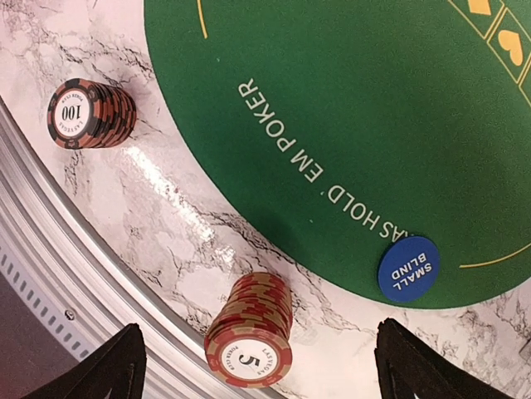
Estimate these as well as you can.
teleop check: sideways distance from claw to the blue button at column 408, row 272? right 10.0 cm
How far in front of the end effector tip, along its axis, is the blue button at column 408, row 272? 7.0 cm
